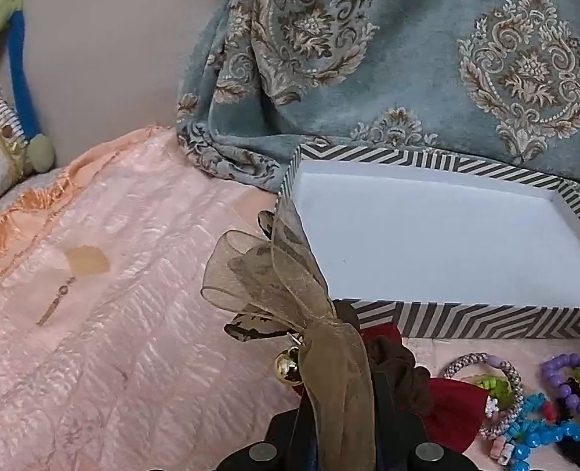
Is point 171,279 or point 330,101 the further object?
point 330,101

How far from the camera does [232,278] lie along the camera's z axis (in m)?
0.14

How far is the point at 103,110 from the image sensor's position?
567 mm

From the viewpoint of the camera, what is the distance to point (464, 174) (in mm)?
374

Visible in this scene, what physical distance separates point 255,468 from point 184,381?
0.14 meters

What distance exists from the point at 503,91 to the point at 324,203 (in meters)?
0.29

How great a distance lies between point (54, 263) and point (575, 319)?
0.46 m

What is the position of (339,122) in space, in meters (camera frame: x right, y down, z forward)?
(0.059, -0.146, 0.439)

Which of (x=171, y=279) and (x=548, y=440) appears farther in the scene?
(x=171, y=279)

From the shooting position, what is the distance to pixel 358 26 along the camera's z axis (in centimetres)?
38.7

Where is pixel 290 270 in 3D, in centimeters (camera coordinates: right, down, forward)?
(0.0, 1.3, 12.8)

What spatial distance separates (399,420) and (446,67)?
17.60 inches

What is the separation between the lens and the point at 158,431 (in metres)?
0.16

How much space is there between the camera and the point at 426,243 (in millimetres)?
297

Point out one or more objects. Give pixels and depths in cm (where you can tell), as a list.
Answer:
- tan tag (76, 274): 29.2 cm
- brown scrunchie (395, 366)
- blue-grey damask cloth (464, 47): 38.2 cm
- red scrunchie (456, 404): 15.1 cm
- gold organza ribbon bow (285, 285): 12.4 cm
- striped box (493, 323): 19.9 cm

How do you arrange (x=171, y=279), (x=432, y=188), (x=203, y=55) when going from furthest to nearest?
(x=203, y=55)
(x=432, y=188)
(x=171, y=279)

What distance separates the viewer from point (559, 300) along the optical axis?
237 mm

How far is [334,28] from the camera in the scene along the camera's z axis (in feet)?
1.39
